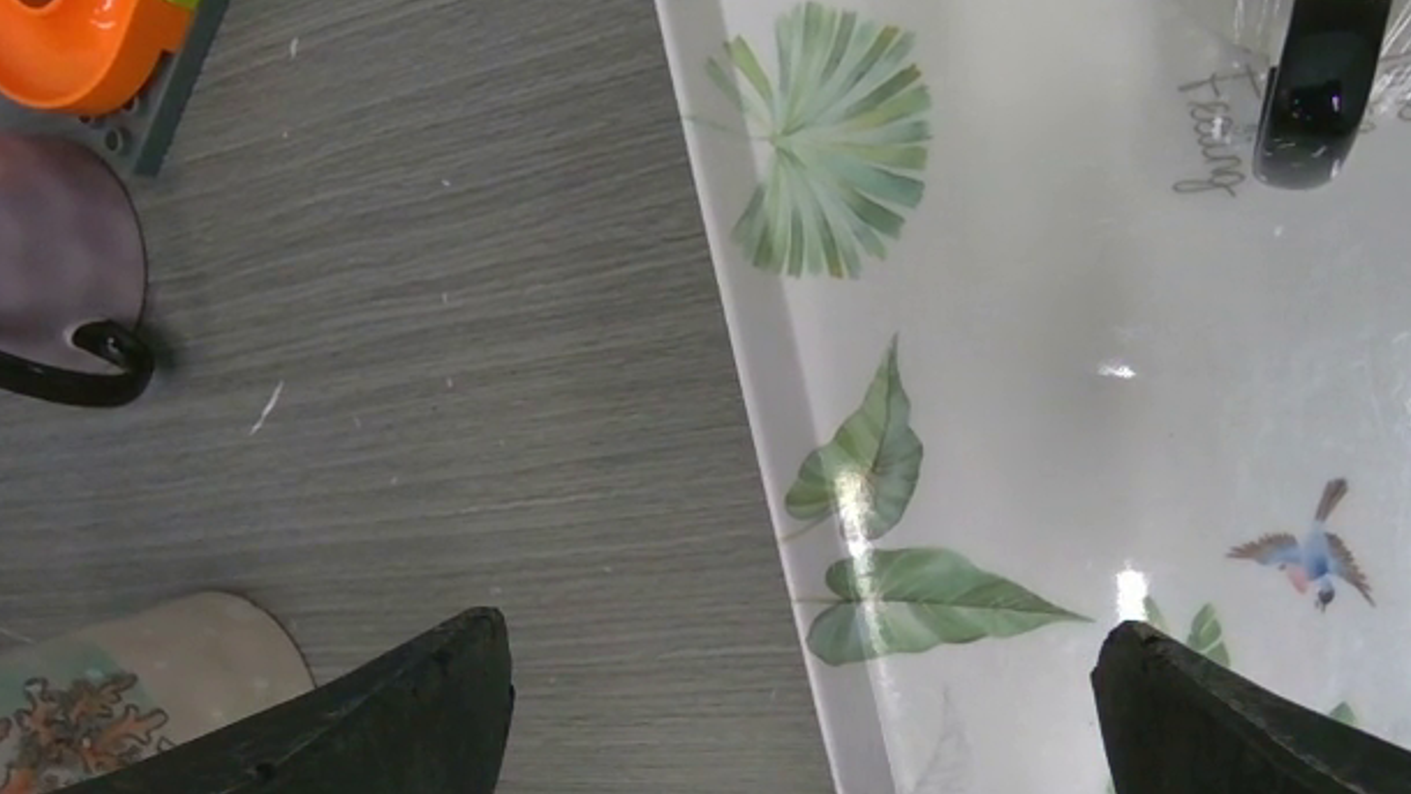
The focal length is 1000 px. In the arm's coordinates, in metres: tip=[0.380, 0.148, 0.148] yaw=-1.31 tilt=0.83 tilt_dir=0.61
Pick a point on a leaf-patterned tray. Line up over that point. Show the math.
Leaf-patterned tray: at (1305, 427)
Going straight down, the gripper lands at: (978, 539)
Error right in the picture ≈ 0.079 m
Error up in the picture ≈ 0.031 m
Picture right, in the arm's axes = (cos(yaw), sin(yaw)) = (cos(-1.31), sin(-1.31)) = (0.258, -0.966)
Picture up, in the arm's axes = (-sin(yaw), cos(yaw)) = (0.966, 0.258)
Move = error right × picture right + error up × picture up = 0.079 × (0.258, -0.966) + 0.031 × (0.966, 0.258) = (0.050, -0.068) m
Target = tip + move = (0.380, 0.148) + (0.050, -0.068) = (0.430, 0.080) m
Length of the move = √(0.050² + (-0.068)²) = 0.084 m
Lined up to begin with (within 0.02 m)? 0.084 ≥ 0.02, so no
